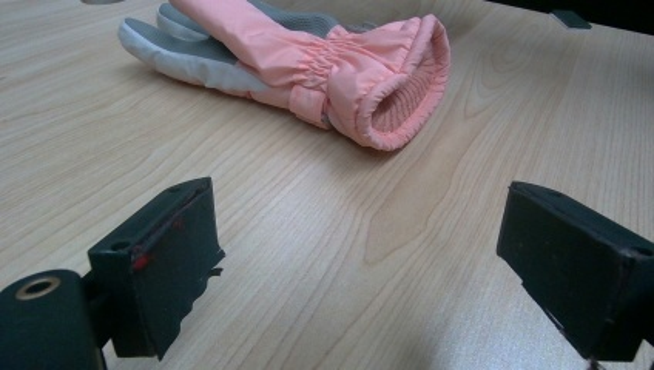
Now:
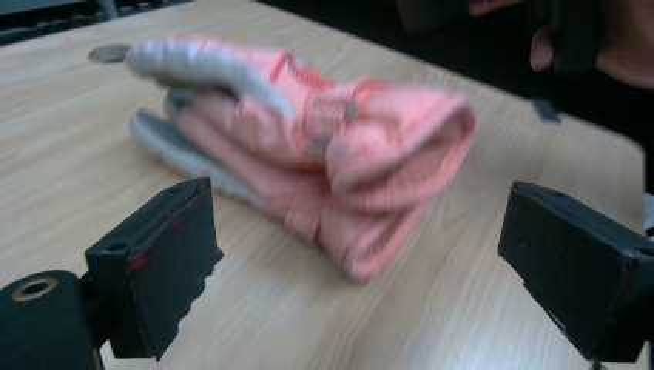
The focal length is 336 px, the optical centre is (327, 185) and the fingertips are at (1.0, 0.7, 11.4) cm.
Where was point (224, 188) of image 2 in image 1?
[225, 86]
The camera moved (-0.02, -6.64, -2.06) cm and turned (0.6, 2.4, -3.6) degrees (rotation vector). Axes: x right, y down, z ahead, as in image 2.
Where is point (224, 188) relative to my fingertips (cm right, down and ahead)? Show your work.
In image 1: (225, 86)
Lens distortion: small
Without the rotation = (225, 86) rotated by (-0.6, -2.4, 3.6) degrees = (216, 82)
Parallax in y = 82 - 188 = -106 px
Pixels from centre = 82 - 185 = -103 px
Depth = (focal length * move down - pixels from centre * move ahead) / parallax = (336 * (-6.64) - (-103) * (-2.06)) / (-106) = (-2231.04 - 212.18) / (-106) = -2443.22 / (-106) = 23.0 cm
Right of the camera = (x - centre x) * depth / focal length = (224 - 327) * 23.0 / 336 = -7.1 cm
Down from the camera = (y - centre y) * depth / focal length = (188 - 185) * 23.0 / 336 = 0.2 cm
Offset = (right, down, depth) - fingertips = (-7.1, 0.2, 23.0) - (1.0, 0.7, 11.4) = (-8.1, -0.5, 11.6) cm
Between the fingers? no
